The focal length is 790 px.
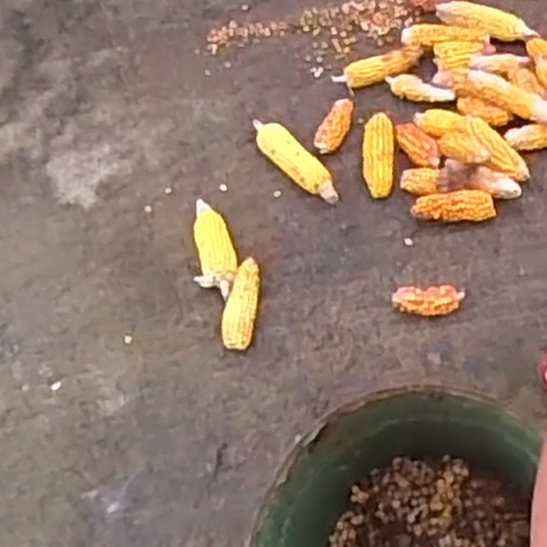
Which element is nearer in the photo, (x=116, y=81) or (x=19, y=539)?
(x=19, y=539)

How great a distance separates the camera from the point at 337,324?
3.647 feet

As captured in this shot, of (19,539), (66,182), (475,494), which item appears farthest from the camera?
(66,182)

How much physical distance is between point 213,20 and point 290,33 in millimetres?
144

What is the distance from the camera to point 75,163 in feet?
4.253

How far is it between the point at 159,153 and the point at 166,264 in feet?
0.642

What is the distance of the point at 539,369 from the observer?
3.296ft

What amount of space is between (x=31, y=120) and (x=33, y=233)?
207mm

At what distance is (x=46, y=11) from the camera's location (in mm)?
1418

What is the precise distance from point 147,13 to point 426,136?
1.821ft

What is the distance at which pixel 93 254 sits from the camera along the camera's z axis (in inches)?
48.22

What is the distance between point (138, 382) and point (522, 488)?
52.4 cm

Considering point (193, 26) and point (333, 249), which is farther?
point (193, 26)

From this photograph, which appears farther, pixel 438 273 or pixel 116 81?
pixel 116 81

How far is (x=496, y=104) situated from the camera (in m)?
1.154

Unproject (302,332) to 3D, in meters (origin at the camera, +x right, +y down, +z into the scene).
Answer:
(0.045, 0.076, 1.117)

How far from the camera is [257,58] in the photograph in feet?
4.340

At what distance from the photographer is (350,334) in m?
1.101

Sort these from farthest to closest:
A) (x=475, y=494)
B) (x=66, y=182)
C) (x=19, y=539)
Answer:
(x=66, y=182) > (x=19, y=539) > (x=475, y=494)

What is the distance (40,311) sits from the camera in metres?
1.208

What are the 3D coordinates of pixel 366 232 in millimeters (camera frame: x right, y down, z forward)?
(139, -63, 1159)

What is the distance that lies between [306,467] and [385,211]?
0.514 metres

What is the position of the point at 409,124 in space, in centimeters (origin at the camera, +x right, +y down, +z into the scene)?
(20.9, -22.9, 117.6)
